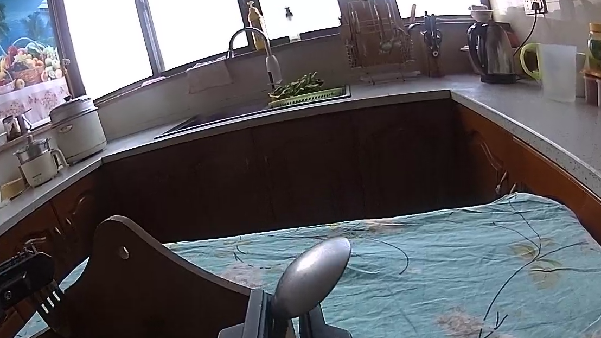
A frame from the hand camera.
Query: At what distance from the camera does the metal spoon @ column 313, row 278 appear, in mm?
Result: 101 millimeters
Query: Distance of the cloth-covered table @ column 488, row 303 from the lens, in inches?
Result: 10.2 inches
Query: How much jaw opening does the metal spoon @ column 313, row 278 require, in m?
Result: 0.016 meters
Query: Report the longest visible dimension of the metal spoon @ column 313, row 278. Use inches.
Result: 1.4 inches
